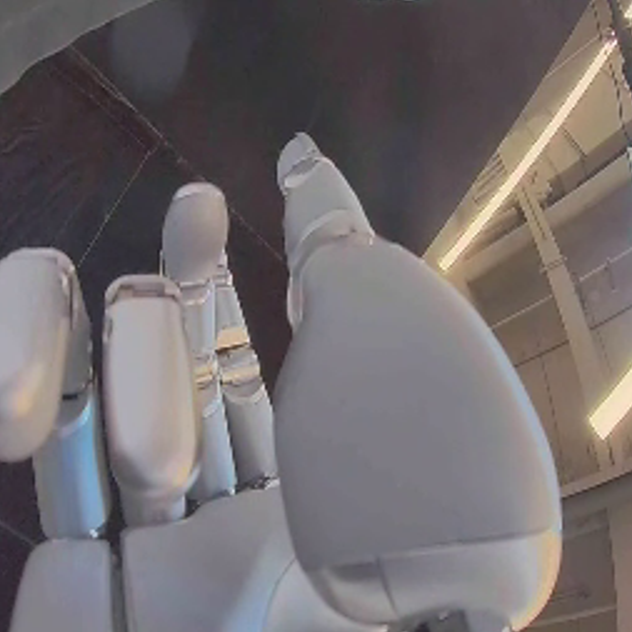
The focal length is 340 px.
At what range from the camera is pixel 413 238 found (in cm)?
141.3

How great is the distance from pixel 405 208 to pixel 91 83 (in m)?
1.161

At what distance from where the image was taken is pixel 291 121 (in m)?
0.989

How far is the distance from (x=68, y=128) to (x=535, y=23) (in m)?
1.715

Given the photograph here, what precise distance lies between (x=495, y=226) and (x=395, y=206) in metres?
2.526

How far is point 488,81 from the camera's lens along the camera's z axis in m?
1.134

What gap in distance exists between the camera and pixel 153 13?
2.278 ft

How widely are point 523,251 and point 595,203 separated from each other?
32.67 inches

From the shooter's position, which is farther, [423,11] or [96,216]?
[423,11]

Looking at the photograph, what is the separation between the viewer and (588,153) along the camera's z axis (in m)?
2.736

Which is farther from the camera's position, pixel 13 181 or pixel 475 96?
pixel 475 96

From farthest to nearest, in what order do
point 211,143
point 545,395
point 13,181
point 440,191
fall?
point 545,395, point 440,191, point 211,143, point 13,181

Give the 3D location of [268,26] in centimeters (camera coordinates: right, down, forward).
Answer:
(-13.3, -68.5, 84.2)

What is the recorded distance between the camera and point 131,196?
73.0cm

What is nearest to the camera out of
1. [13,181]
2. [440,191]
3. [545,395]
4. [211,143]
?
[13,181]

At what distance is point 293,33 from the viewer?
87.6 centimetres

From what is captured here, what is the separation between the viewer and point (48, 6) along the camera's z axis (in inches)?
8.00

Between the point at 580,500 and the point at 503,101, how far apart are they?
5.018 ft

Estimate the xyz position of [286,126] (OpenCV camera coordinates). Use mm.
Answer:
(-91, -477, 987)

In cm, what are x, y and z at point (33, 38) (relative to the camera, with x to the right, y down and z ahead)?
(-27.8, -21.7, 21.3)

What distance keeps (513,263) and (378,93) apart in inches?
100.44

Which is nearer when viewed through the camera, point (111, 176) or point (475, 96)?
point (111, 176)

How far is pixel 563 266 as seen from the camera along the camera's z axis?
212.6 centimetres
